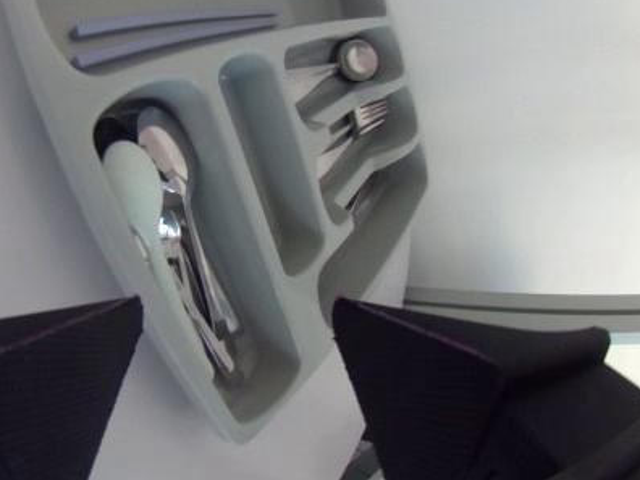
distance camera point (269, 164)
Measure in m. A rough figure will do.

I'd estimate 0.21 metres.

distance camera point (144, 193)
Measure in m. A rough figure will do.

I'd estimate 0.14 metres.

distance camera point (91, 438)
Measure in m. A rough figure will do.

I'd estimate 0.07 metres.

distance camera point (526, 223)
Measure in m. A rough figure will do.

I'd estimate 0.64 metres.

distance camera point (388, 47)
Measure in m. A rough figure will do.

I'd estimate 0.35 metres.

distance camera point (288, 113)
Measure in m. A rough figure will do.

I'd estimate 0.19 metres.

